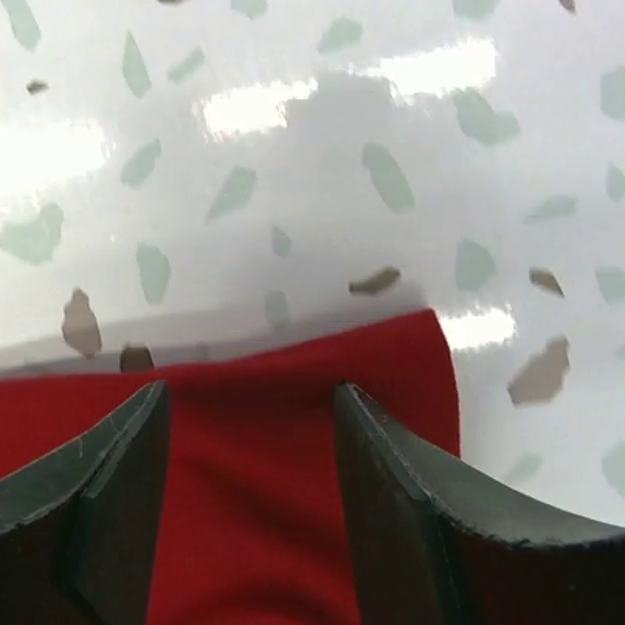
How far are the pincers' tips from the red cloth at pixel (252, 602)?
around 80 millimetres
